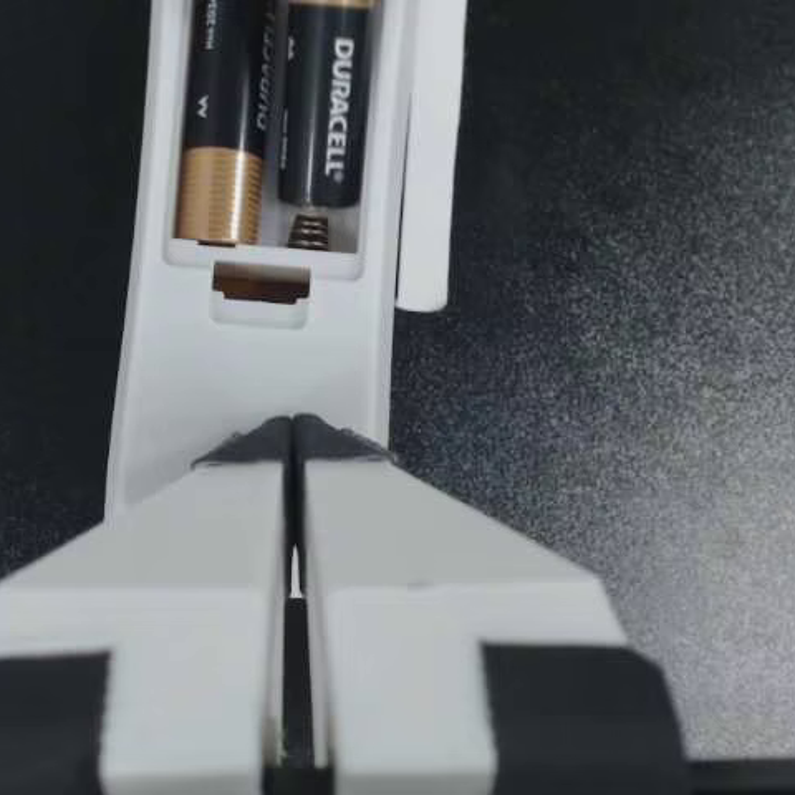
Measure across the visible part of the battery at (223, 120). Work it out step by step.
Physical size ≈ 1.3 cm
Endpoints: (184, 117), (270, 124)
Size in pixels = sqrt((270 - 184)^2 + (124 - 117)^2) = 86 px
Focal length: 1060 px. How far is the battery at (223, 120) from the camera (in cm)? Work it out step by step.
Distance from the camera = focal length * physical size / size in pixels = 1060 * 1.3 / 86 = 16.0 cm
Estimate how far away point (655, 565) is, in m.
0.174
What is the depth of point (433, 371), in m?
0.176
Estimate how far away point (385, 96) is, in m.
0.159
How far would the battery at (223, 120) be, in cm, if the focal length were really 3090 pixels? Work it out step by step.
Distance from the camera = focal length * physical size / size in pixels = 3090 * 1.3 / 86 = 46.7 cm
